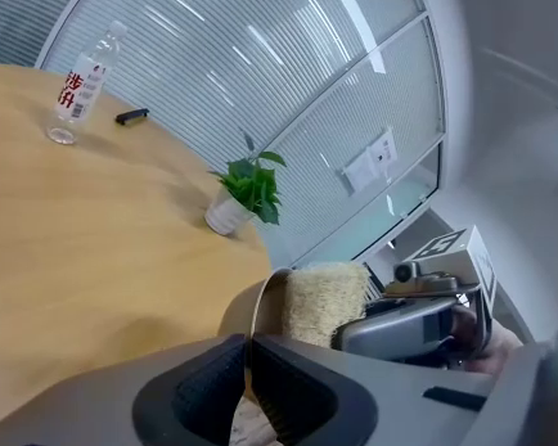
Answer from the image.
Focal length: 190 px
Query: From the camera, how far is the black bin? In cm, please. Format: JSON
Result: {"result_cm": null}
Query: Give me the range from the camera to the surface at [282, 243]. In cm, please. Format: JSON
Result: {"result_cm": 146.4}
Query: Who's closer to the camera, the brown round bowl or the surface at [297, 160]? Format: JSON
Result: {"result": "brown round bowl"}
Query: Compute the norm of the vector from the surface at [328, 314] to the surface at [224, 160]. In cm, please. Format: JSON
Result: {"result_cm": 96.7}
